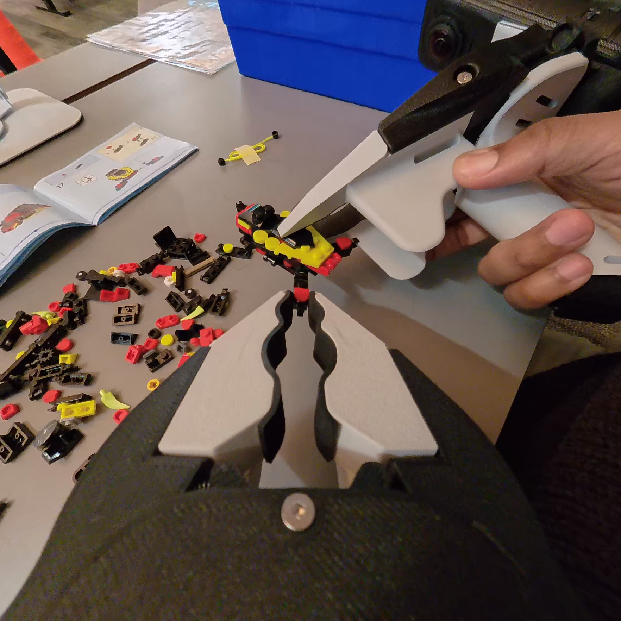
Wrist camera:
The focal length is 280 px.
Input: How far from the camera would you say the surface at <241, 418> is?
Output: 3 inches.
Input: What is the depth separation between the surface at <572, 204> and the surface at <98, 167>, the farther of the two?
Output: 6 inches.
Input: How far is the surface at <78, 330> located from the surface at <431, 147>?
Output: 10 inches.
Input: Which has the larger depth value, the surface at <426, 218> or the surface at <78, 330>?
Output: The surface at <78, 330>.
